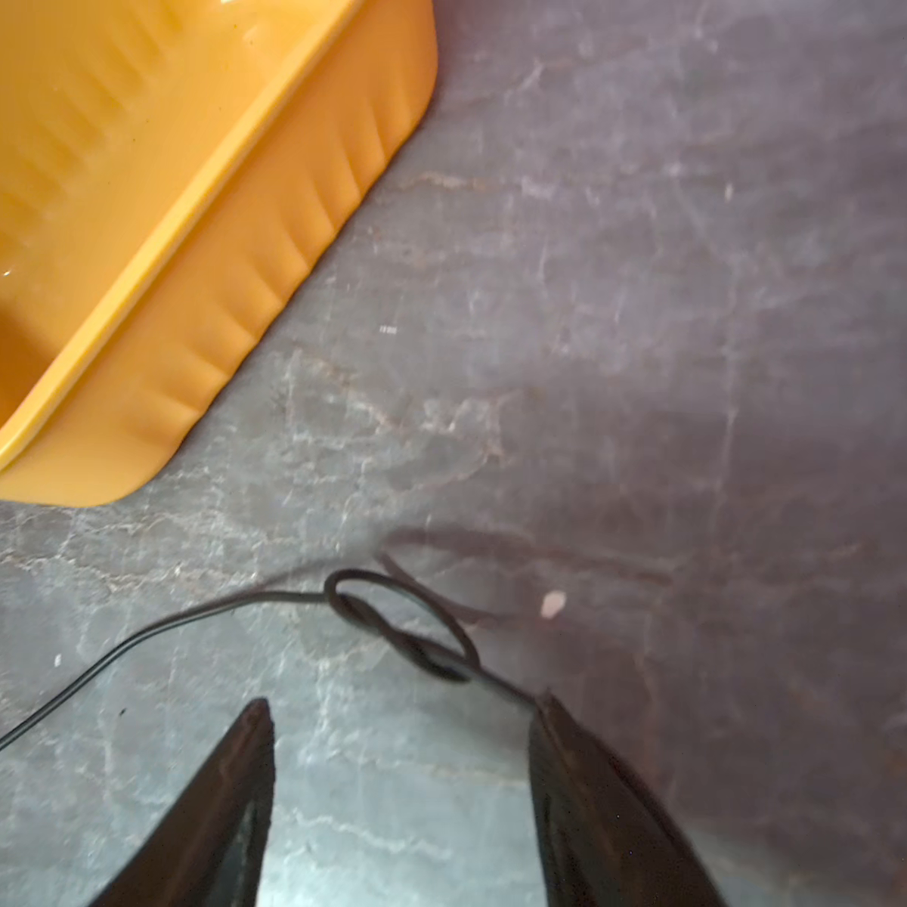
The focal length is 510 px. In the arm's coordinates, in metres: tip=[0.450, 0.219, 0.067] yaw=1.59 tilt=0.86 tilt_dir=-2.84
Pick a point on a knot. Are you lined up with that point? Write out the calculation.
Knot: at (398, 637)
Spot straight below the gripper: (446, 699)
Offset right in the image ≈ -0.014 m
Offset up in the image ≈ 0.015 m
Image right, in the arm's axes = (cos(yaw), sin(yaw)) = (cos(1.59), sin(1.59)) = (-0.019, 1.000)
Image up, in the arm's axes = (-sin(yaw), cos(yaw)) = (-1.000, -0.019)
Move = offset right × image right + offset up × image up = -0.014 × (-0.019, 1.000) + 0.015 × (-1.000, -0.019) = (-0.015, -0.014) m
Goal = tip + move = (0.450, 0.219) + (-0.015, -0.014) = (0.435, 0.205) m
Length of the move = √((-0.015)² + (-0.014)²) = 0.021 m
Lined up (within 0.02 m)? 0.021 ≥ 0.02, so no
